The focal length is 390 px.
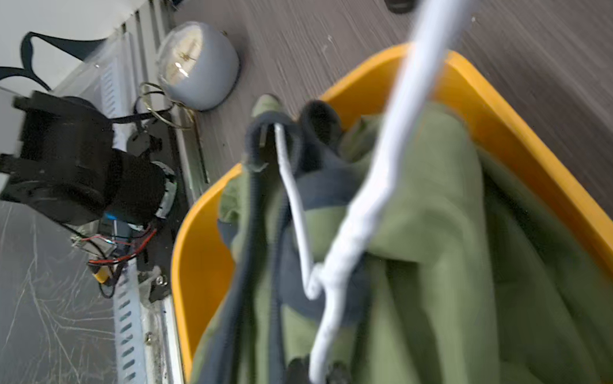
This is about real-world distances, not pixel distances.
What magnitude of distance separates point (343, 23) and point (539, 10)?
16.8 cm

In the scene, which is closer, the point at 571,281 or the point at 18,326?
the point at 571,281

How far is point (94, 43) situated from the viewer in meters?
0.61

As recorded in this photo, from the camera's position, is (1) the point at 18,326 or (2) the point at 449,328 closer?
(2) the point at 449,328

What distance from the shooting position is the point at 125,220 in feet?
1.29

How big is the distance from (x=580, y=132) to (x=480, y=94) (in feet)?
0.29

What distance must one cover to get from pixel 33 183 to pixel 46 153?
0.077 ft

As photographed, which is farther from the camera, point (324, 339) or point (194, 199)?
point (194, 199)

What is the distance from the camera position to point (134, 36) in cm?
56.5

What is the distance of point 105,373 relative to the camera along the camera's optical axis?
16.00 inches

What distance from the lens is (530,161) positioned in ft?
0.60

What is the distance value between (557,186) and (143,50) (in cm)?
53.4

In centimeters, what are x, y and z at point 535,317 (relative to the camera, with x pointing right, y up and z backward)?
(10.3, -5.2, -17.1)

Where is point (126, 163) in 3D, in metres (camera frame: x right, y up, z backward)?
(-0.167, 0.027, -0.375)

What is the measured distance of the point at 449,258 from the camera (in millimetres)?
145

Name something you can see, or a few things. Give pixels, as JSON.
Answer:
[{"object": "white hanger", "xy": [373, 169]}]

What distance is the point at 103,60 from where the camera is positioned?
0.59m

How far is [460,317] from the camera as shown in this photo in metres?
0.14
